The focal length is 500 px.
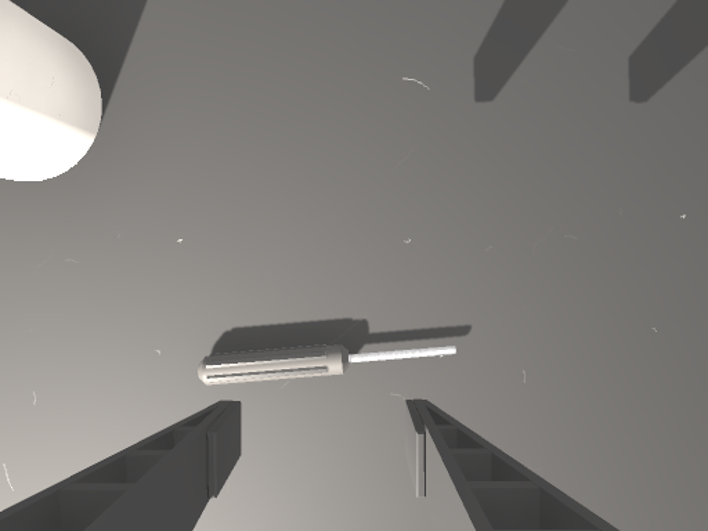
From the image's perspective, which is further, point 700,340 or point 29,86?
point 700,340

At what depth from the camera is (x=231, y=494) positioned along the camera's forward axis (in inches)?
9.69

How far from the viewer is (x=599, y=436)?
0.795ft

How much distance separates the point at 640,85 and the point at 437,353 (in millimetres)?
158

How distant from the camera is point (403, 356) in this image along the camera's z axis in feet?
0.760

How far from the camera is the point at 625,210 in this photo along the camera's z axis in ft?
0.774

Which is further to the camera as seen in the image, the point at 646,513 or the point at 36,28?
the point at 646,513

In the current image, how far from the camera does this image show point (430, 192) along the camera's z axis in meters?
0.236

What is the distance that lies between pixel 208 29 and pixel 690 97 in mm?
229

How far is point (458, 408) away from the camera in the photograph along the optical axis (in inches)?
9.54

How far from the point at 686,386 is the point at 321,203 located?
7.78 inches

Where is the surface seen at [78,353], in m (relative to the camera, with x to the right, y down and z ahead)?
(-0.135, 0.043, 0.243)

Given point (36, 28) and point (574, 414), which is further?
point (574, 414)

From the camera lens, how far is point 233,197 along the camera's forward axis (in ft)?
0.779

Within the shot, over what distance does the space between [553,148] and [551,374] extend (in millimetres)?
108

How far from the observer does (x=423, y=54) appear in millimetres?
233

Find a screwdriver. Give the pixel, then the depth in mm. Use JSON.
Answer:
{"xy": [293, 362], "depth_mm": 228}

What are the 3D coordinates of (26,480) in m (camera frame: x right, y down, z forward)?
(-0.163, 0.107, 0.247)
